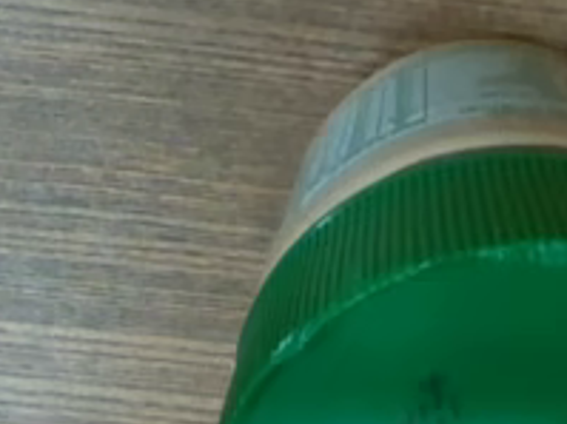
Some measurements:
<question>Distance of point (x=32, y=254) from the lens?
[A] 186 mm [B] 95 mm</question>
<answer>A</answer>
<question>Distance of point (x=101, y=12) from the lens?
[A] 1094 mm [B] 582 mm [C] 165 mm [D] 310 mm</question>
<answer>C</answer>
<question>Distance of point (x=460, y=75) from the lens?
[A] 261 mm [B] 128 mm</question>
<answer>B</answer>
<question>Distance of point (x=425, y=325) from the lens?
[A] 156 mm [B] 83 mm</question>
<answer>B</answer>
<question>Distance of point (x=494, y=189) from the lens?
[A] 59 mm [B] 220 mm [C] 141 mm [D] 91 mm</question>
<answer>D</answer>
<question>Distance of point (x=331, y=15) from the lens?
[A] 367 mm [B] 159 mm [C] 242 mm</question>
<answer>B</answer>
